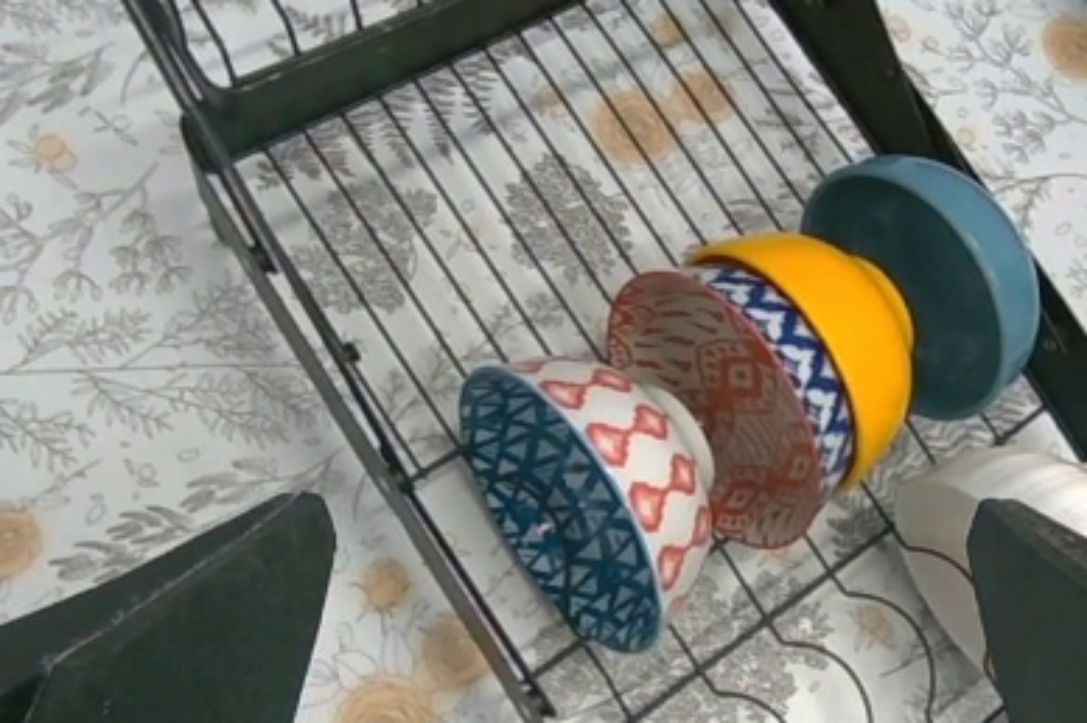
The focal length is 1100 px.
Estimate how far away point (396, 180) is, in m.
0.482
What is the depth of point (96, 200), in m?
0.448
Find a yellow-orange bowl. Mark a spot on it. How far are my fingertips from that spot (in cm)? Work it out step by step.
Where the fingertips would meet: at (648, 521), depth ~ 14.9 cm
Yellow-orange bowl: at (844, 295), depth ~ 39.8 cm
Forward = object depth - fingertip depth = 39.8 - 14.9 = 24.9 cm
Right of the fingertips ~ 6.8 cm
Down from the fingertips ~ -5.1 cm
Total distance = sqrt(forward**2 + right**2 + down**2) = sqrt(24.9**2 + 6.8**2 + (-5.1)**2) = 26.3 cm
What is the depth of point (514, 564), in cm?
45.4
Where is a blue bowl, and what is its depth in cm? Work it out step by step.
Pixel: (900, 211)
Opposite edges: (869, 161), (1005, 387)
Size in the image = sqrt((1005 - 869)**2 + (387 - 161)**2) = 264 px
Physical size ~ 10.3 cm
Depth = focal length * physical size / size in the image = 1100 * 10.3 / 264 = 42.9 cm
